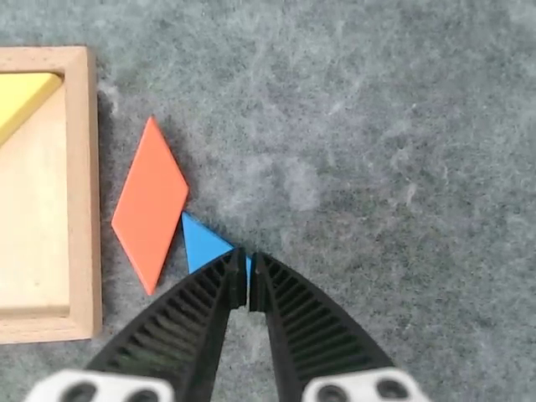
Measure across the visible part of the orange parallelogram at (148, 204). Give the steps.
Physical size ≈ 2.5 cm
Opposite edges: (121, 195), (180, 216)
Apparent size = √((180 - 121)² + (216 - 195)²) = 63 px
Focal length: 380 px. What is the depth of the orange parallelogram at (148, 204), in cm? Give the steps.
Distance from the camera = focal length · physical size / apparent size = 380 · 2.5 / 63 = 15.1 cm
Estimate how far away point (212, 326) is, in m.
0.099
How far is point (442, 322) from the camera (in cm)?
17.3
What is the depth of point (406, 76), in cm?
17.5
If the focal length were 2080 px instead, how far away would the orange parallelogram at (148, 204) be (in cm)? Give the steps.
Distance from the camera = focal length · physical size / apparent size = 2080 · 2.5 / 63 = 82.5 cm
